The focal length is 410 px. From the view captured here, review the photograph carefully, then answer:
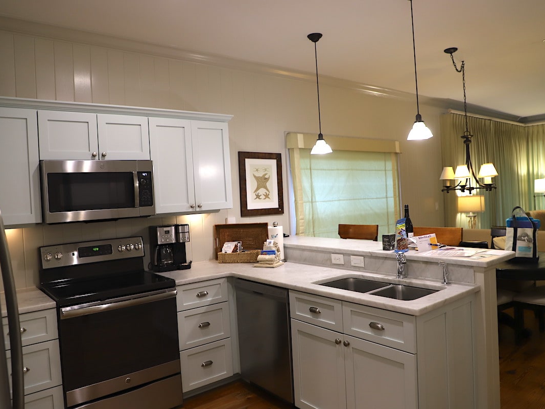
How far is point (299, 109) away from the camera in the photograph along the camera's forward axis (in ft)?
14.3

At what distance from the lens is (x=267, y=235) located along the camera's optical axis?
3594 mm

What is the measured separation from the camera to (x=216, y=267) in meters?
3.33

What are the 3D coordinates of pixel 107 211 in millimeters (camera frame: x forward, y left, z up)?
(2769, 1112, -50)

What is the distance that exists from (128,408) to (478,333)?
84.0 inches

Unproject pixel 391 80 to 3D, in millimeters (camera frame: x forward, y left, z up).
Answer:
(4820, -1390, 1448)

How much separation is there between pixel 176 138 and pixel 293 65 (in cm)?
160

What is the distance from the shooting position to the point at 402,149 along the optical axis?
17.9 ft

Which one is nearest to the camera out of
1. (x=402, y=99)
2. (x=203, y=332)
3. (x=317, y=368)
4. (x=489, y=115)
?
(x=317, y=368)

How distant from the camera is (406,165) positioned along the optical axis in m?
5.54

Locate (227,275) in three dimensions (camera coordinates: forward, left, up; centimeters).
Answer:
(308, 34, -53)

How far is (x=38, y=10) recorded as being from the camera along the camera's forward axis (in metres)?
2.67

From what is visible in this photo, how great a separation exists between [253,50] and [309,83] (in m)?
1.01

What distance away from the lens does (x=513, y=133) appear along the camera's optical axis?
25.9ft

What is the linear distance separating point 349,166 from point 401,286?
2515mm

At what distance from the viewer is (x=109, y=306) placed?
8.18 ft

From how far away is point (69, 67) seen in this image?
118 inches

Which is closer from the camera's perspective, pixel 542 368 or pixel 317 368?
pixel 317 368

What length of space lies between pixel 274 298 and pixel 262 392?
2.61 ft

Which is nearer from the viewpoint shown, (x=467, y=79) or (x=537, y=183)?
(x=467, y=79)

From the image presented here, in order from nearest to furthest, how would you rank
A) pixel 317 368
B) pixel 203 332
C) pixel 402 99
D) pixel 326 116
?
pixel 317 368
pixel 203 332
pixel 326 116
pixel 402 99

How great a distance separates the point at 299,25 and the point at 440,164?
12.4 ft

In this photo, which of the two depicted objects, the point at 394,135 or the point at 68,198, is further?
the point at 394,135
